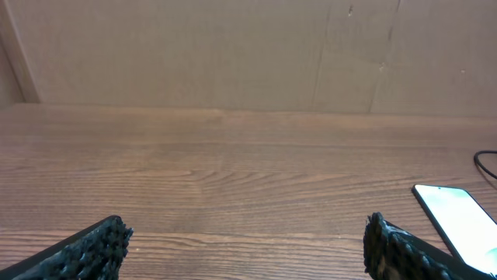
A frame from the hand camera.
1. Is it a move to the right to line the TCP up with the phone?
Yes.
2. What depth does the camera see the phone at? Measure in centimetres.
31.4 centimetres.
